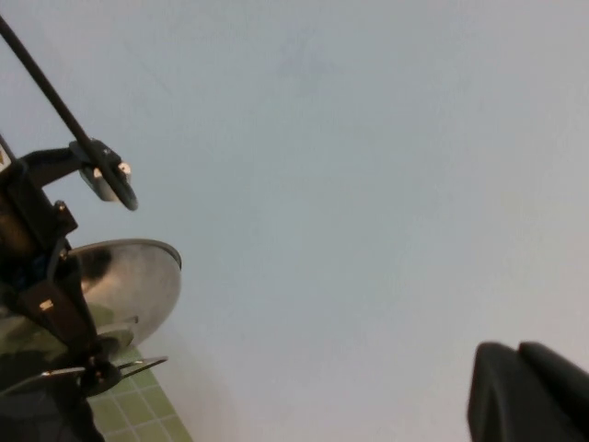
Estimate the distance between the camera and the spot at pixel 209,248. I need it in cm. Just the number.
72
Estimate the distance between the camera and the spot at pixel 443,180. I need it in cm. Just the number.
56
Estimate the distance between the camera and the spot at pixel 527,176. I need it in cm. Just the number.
52
Estimate the distance between the camera and the spot at pixel 184,238. I need it in cm. Just the number.
74
Estimate the distance between the camera and the spot at pixel 285,373. I need it in cm. Just the number.
66
Estimate the distance between the camera and the spot at pixel 271,140. I need it in cm. Just the number.
67
